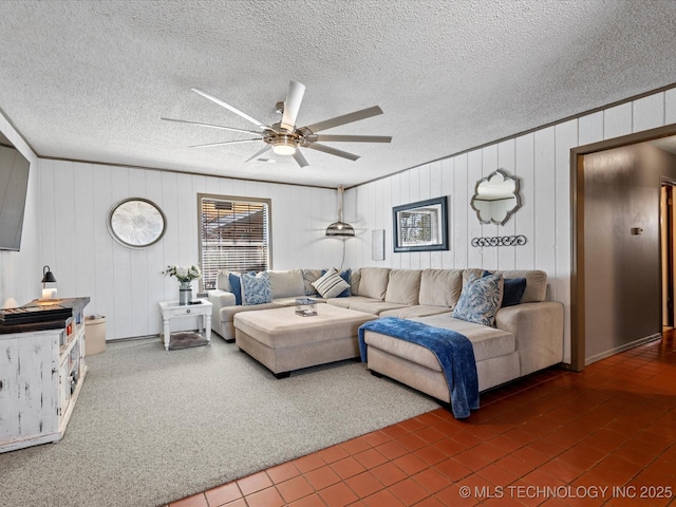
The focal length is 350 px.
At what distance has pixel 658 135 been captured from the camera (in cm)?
288

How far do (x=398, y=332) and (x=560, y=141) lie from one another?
2567 mm

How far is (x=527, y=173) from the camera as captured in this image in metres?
3.85

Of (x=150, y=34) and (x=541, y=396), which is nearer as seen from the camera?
(x=150, y=34)

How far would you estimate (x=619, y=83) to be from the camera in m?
2.74

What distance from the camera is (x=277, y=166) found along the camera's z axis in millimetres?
5145

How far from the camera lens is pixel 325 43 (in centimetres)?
215

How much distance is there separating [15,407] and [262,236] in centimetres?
425

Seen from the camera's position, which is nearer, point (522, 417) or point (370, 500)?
point (370, 500)

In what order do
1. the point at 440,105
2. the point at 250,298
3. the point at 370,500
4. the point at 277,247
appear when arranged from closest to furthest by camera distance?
the point at 370,500, the point at 440,105, the point at 250,298, the point at 277,247

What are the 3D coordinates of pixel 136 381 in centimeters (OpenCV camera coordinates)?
(-195, 124, 336)

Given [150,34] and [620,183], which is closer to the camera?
[150,34]

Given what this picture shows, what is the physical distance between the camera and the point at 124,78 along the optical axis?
253 cm

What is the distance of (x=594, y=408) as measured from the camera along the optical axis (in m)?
2.65

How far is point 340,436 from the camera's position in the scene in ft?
7.55

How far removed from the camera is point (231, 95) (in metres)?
2.80

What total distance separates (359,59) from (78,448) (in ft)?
10.2

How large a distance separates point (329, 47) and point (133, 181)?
4.08 m

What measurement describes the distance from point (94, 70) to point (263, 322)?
2.54m

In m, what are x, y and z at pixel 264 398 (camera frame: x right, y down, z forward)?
(-0.62, 1.23, 2.93)

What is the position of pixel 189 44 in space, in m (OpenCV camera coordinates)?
(-0.91, -1.29, 2.14)

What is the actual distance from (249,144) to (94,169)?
250 cm

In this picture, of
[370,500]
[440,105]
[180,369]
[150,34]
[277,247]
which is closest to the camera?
[370,500]
